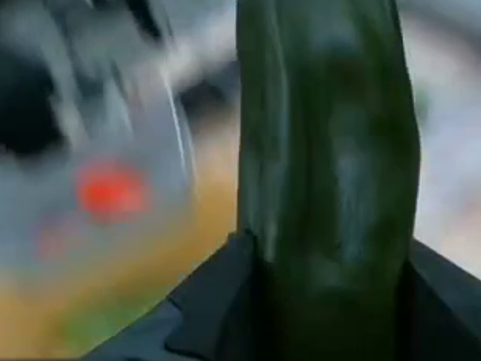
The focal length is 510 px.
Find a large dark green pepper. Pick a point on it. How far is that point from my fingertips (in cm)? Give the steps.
Where the fingertips would meet: at (324, 256), depth ≈ 10.9 cm
Large dark green pepper: at (330, 128), depth ≈ 9.0 cm
Forward = object depth − fingertip depth = 9.0 − 10.9 = -1.9 cm
Right of the fingertips ≈ -0.1 cm
Down from the fingertips ≈ -2.6 cm
Distance = √(forward² + right² + down²) = √((-1.9)² + (-0.1)² + (-2.6)²) = 3.2 cm
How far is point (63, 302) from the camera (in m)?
0.358
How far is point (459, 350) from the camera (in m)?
0.069
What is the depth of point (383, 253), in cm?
8.9
